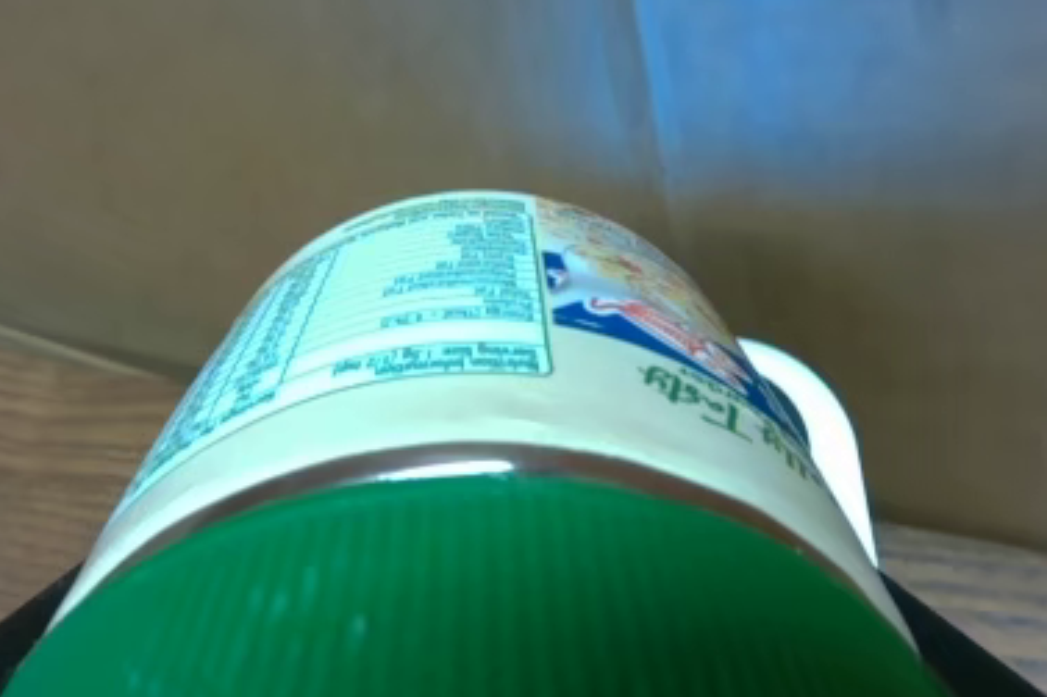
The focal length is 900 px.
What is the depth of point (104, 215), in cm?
27.9
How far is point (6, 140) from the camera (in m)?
0.272
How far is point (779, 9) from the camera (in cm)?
14.2
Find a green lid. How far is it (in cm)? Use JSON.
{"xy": [473, 617], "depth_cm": 5.3}
